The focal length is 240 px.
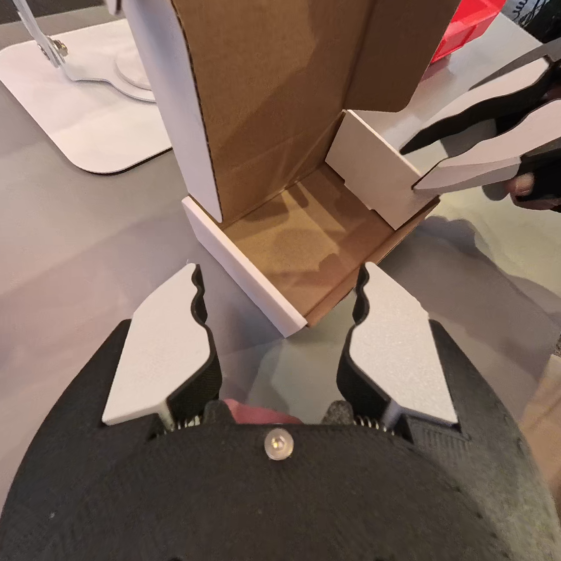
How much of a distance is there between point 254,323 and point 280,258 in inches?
2.28

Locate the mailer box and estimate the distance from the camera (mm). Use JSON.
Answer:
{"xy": [303, 252], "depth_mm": 202}

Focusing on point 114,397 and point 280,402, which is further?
point 280,402

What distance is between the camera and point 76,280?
166 millimetres

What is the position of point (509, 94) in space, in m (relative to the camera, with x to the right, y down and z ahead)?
(0.154, -0.125, 0.158)

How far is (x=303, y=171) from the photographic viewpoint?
0.719ft

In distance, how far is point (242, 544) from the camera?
0.04 m

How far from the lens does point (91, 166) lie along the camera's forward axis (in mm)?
192

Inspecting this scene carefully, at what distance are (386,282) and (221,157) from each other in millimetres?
109

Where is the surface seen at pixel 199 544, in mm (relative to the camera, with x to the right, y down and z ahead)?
(-13, 42, 37)

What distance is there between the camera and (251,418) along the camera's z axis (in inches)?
6.17

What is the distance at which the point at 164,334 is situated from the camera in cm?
7.9

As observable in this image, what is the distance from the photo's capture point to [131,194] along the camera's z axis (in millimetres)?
194

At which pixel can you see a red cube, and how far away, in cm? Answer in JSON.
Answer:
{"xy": [464, 27], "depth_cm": 28.1}

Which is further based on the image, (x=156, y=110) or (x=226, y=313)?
(x=156, y=110)

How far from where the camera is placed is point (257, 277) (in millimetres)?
132

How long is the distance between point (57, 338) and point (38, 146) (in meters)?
0.16

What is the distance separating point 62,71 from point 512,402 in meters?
0.48

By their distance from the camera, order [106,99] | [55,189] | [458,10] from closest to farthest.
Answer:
[55,189] < [106,99] < [458,10]
